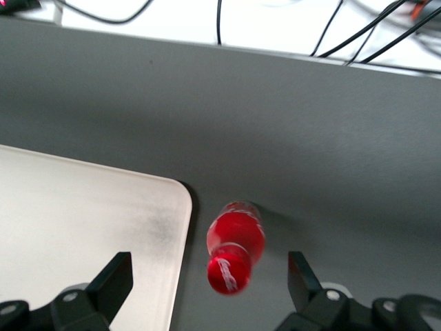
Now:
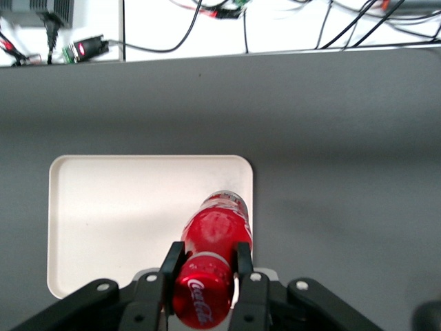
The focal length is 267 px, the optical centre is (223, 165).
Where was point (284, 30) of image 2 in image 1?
[274, 23]
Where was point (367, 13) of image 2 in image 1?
[389, 20]
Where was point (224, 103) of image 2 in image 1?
[175, 105]
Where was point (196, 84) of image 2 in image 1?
[143, 74]
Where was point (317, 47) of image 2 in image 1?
[313, 54]
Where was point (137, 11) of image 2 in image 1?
out of view
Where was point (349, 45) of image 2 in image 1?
[357, 58]
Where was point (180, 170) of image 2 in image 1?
[102, 184]
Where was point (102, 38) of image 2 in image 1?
out of view
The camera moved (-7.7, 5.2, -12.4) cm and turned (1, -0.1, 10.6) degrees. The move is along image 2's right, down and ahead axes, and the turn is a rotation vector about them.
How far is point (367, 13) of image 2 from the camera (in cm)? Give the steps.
Match in image 1: (389, 20)
Lens distortion: small
With the camera's turn undone = (389, 20) rotated by (-1, 0.1, -10.6) degrees = (359, -2)
Shift in y = -2 - 13 = -15 px
Pixels from centre = -2 - 165 = -167 px
Depth = (focal length · move down - pixels from centre · move ahead) / shift = (267 · 5.2 - (-167) · (-12.4)) / (-15) = (1388.4 - 2070.8) / (-15) = -682.4 / (-15) = 45.5 cm
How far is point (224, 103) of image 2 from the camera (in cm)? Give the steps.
Match in image 1: (175, 105)
Lens distortion: small
With the camera's turn undone = (175, 105) rotated by (-1, 0.1, -10.6) degrees = (166, 120)
Shift in x = 166 - 224 = -58 px
Pixels from centre = 166 - 223 = -57 px
Depth = (focal length · move right - pixels from centre · move ahead) / shift = (267 · (-7.7) - (-57) · (-12.4)) / (-58) = (-2055.9 - 706.8) / (-58) = -2762.7 / (-58) = 47.6 cm
